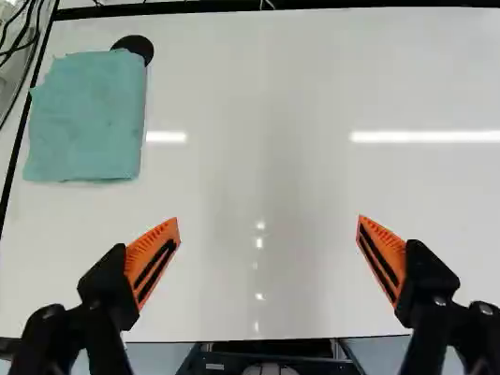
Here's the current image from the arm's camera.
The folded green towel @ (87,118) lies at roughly 39 cm from the camera.
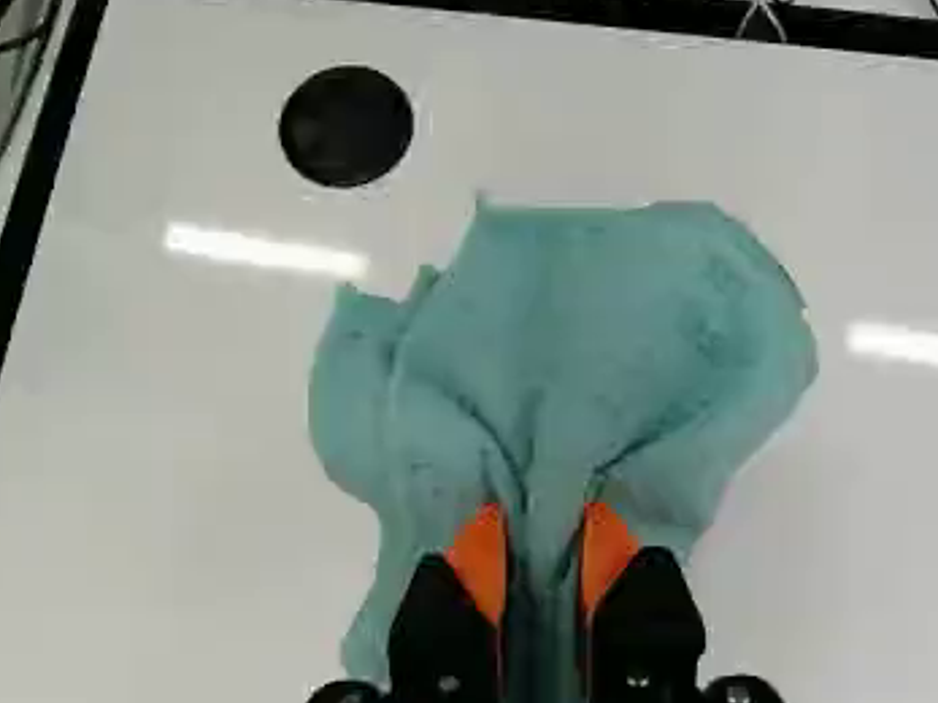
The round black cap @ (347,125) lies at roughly 42 cm from the camera.
